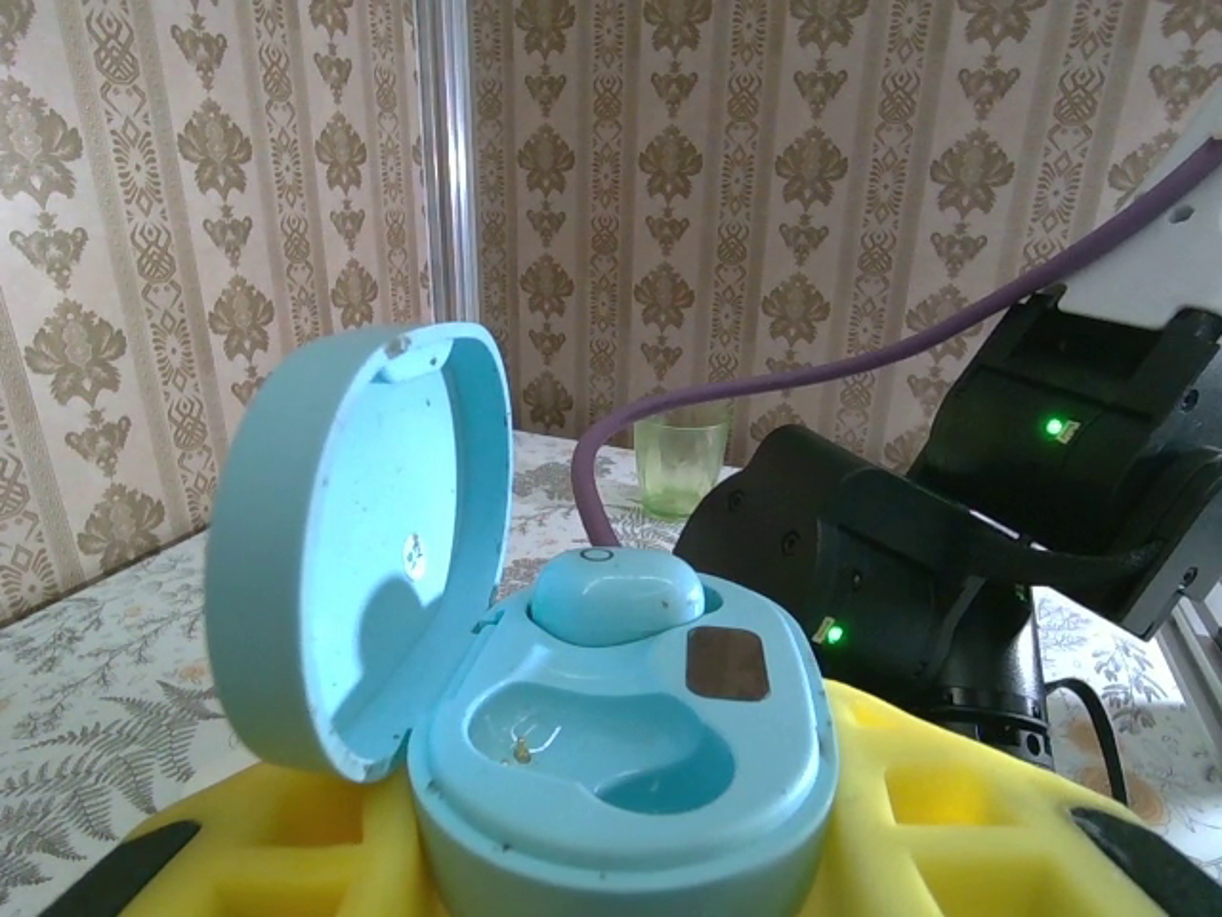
Input: Sliding the seated earbud at (600, 597) away from the lid? Push it right or left, as the camera sees it?
Output: Right.
Input: Compared with panning left, does panning the camera right carry more or less chance of the lid blocking the middle of the view?
Output: Less.
